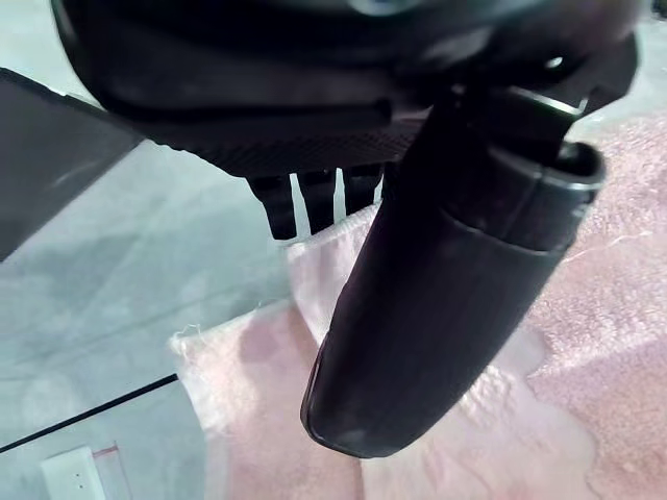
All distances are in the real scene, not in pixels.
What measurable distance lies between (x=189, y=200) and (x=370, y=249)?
0.983 feet

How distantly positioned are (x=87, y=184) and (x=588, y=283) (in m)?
0.421

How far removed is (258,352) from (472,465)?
0.437ft

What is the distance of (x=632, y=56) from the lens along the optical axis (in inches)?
1.93

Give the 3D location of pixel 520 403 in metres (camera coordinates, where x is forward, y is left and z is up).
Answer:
(0.152, -0.083, -0.068)

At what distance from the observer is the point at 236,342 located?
21.5cm

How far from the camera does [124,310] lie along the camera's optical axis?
330 mm

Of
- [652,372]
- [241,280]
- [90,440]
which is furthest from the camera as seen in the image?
[90,440]

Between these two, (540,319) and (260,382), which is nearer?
(540,319)

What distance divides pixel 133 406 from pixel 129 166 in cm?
24.8

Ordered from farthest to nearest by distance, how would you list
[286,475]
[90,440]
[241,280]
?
[90,440] → [241,280] → [286,475]

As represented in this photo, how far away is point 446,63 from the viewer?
46 millimetres

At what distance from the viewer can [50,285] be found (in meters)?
0.382

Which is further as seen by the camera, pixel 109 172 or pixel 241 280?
pixel 109 172

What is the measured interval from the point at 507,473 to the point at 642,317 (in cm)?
9.0

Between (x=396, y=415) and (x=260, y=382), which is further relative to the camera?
(x=260, y=382)

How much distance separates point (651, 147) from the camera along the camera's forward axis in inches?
5.32

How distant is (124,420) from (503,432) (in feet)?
1.161

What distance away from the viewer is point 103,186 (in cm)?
35.2

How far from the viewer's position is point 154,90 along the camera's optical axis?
0.160ft

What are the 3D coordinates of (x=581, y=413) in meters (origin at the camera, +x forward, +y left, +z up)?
(0.142, -0.104, -0.067)

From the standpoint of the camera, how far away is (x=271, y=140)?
63 mm

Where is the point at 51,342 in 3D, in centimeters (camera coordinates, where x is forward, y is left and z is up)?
(37.4, 35.1, -9.4)
